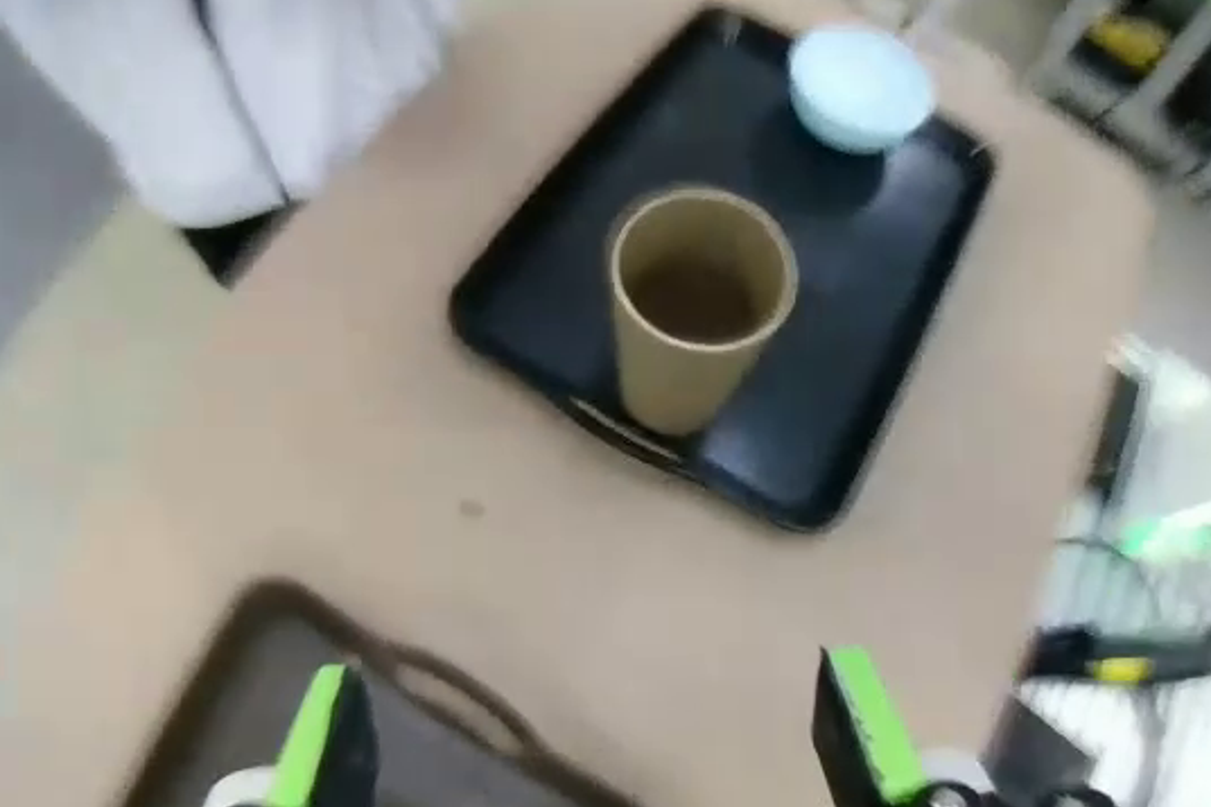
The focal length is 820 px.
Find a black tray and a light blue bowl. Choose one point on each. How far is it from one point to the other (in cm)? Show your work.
Black tray: pixel (877, 224), depth: about 60.5 cm
Light blue bowl: pixel (861, 93), depth: about 58.8 cm
Offset across the image: about 10.4 cm
Depth offset = 60.5 - 58.8 = 1.7 cm
Straight-line distance = sqrt(offset across the image^2 + depth offset^2) = sqrt(10.4^2 + 1.7^2) = 10.5 cm
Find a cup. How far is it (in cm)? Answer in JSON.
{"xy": [701, 263], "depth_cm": 44.6}
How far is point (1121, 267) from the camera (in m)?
0.632
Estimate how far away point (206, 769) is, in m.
0.419
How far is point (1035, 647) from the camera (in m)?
0.633
